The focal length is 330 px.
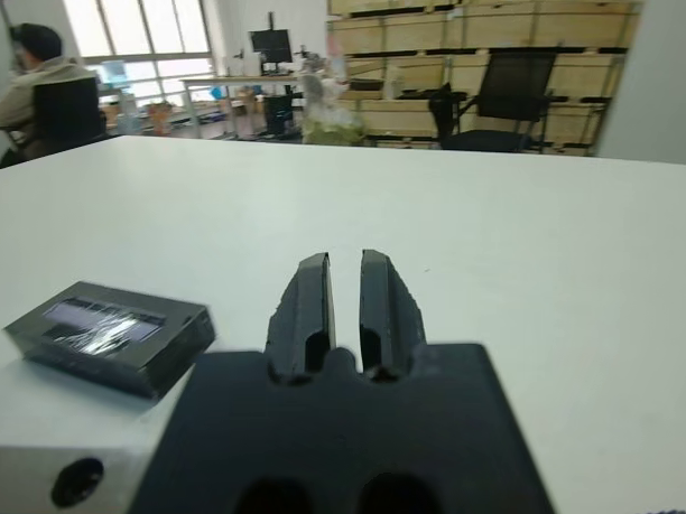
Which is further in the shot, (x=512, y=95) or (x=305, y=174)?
(x=512, y=95)

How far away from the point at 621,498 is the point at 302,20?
14.211ft

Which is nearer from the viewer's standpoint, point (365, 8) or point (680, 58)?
point (680, 58)

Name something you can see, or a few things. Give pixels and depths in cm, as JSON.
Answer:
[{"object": "box", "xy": [111, 336], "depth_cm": 19.3}, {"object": "seated person", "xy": [42, 71], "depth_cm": 169.9}, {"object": "chair", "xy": [506, 100], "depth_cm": 202.2}]

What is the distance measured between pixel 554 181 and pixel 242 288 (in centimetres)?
44.7

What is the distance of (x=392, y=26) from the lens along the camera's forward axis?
2.319 m

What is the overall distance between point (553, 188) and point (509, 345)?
33.7cm

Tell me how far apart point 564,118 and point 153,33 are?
427.4 cm

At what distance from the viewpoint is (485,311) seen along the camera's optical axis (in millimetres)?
226

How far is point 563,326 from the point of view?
0.209 meters

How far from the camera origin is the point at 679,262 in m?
0.269

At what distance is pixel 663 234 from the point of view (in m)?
0.315

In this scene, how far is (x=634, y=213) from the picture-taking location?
36.0 cm

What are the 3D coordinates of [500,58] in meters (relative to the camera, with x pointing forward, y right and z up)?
(1.976, 0.920, 1.158)

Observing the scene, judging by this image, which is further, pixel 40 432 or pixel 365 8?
pixel 365 8

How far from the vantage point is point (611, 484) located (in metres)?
0.126

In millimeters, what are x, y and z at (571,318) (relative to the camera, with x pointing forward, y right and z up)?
(216, 151, -41)

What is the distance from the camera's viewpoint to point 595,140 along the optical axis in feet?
7.067
